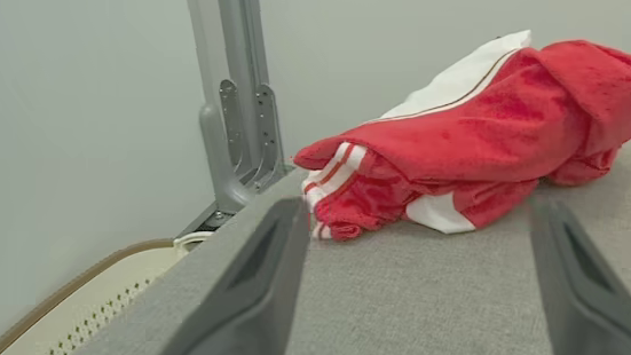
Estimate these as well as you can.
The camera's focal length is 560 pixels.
the spot at (139,60) distance from lens	30.0 inches
the garment near (487,135) distance from lens	12.3 inches
camera range to the spot at (419,10)	30.3 inches
Euclidean distance the garment near (487,135) to the spot at (403,81)	20.9 inches
deeper of the spot at (586,84) and the spot at (83,312)	The spot at (83,312)
